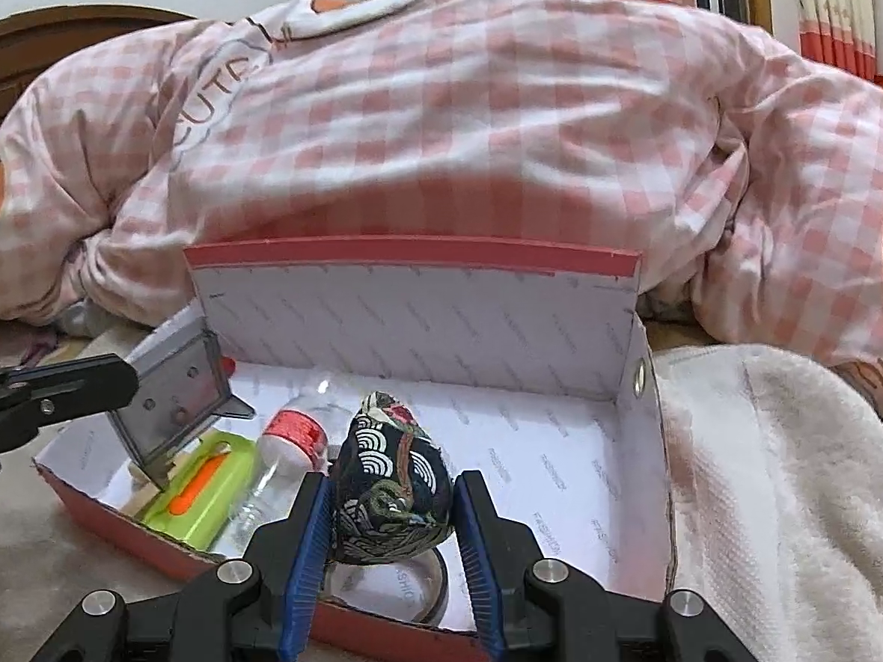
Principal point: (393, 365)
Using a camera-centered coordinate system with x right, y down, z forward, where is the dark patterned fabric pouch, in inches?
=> (0.0, 1.0, 4.1)
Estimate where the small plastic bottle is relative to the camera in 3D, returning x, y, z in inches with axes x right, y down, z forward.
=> (-2.2, 1.6, 8.1)
